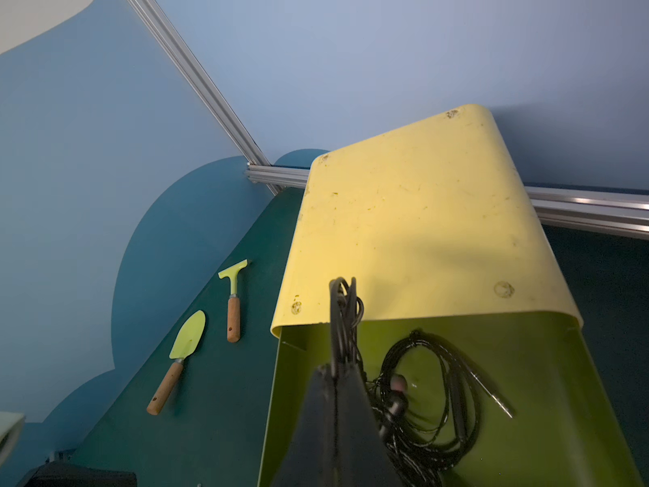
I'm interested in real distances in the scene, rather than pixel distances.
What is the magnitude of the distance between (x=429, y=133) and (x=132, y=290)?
2.190 ft

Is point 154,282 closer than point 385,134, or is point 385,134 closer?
point 385,134

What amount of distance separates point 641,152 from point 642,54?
0.098 metres

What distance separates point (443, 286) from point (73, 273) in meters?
0.678

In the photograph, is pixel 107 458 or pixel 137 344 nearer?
pixel 107 458

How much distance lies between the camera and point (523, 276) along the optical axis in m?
0.156

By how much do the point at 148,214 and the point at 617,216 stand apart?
77.4 cm

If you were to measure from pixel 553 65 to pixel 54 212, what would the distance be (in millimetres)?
773

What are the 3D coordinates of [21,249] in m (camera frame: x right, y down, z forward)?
(-0.540, 0.010, 0.483)

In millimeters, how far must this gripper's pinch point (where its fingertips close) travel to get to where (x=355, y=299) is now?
38

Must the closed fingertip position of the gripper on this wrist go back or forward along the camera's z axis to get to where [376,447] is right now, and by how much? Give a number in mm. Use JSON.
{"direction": "back", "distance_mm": 35}

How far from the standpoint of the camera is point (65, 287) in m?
0.537

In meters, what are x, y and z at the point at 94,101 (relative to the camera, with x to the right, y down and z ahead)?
(-0.438, -0.253, 0.504)

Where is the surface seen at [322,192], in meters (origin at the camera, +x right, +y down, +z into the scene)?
(-0.002, -0.051, 0.285)

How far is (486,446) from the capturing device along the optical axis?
6.99 inches

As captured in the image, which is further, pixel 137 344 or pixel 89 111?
pixel 137 344

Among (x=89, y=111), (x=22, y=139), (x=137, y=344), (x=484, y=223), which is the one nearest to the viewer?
(x=484, y=223)

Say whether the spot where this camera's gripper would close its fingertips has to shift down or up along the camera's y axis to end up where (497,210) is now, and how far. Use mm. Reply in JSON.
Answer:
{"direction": "up", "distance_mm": 67}

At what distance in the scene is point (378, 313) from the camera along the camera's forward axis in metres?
0.182

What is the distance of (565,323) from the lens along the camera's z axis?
0.160 metres

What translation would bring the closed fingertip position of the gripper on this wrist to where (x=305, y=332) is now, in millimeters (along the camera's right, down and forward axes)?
(-17, 27, 150)

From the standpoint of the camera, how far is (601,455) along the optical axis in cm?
14.4

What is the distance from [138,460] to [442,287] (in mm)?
589

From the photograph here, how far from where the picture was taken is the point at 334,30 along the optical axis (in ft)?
1.176

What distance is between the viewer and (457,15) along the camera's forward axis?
27.2cm

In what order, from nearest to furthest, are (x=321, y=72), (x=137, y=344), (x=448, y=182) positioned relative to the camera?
(x=448, y=182) < (x=321, y=72) < (x=137, y=344)

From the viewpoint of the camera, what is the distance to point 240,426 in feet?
1.409
